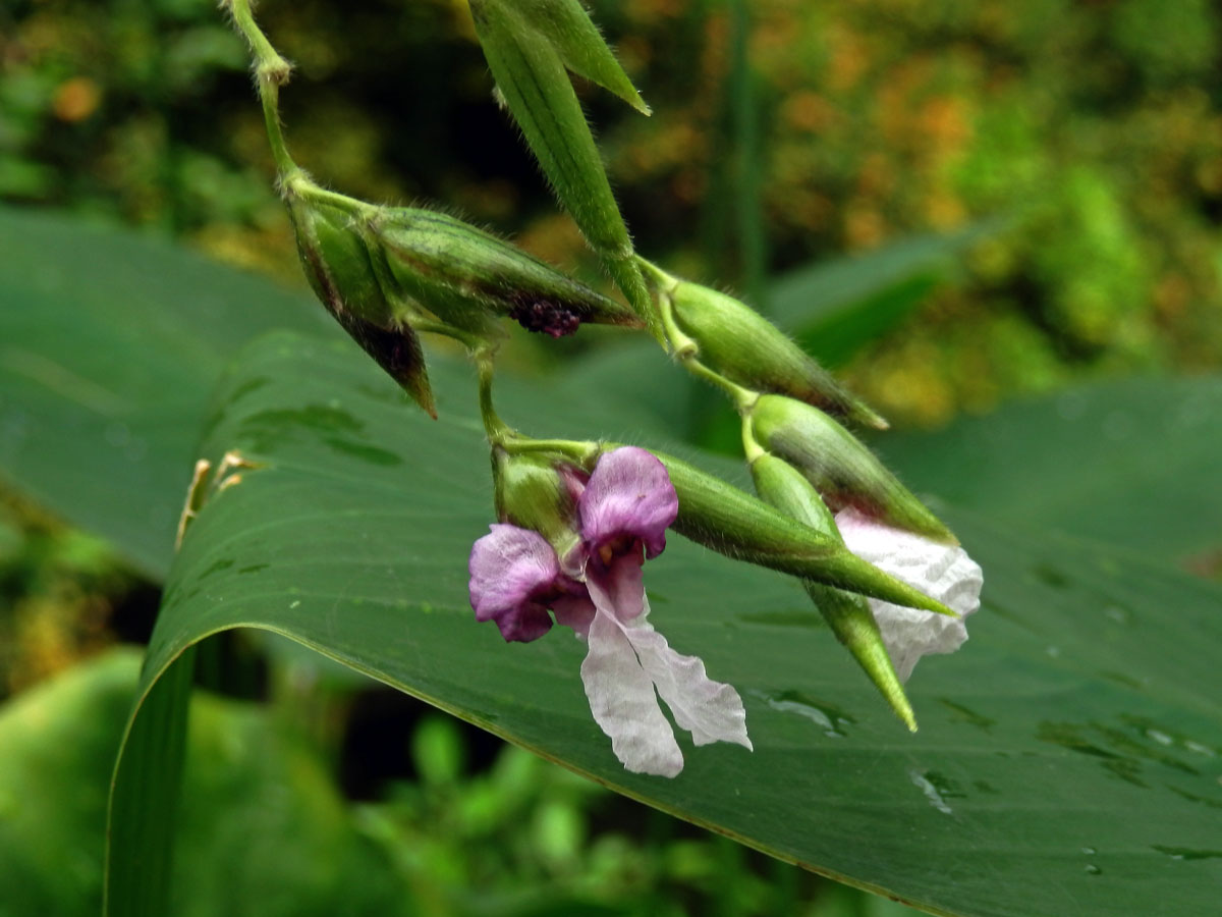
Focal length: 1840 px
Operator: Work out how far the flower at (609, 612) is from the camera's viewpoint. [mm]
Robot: about 105 millimetres
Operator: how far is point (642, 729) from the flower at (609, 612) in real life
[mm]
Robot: about 7 millimetres
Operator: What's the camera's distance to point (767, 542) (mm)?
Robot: about 102 millimetres
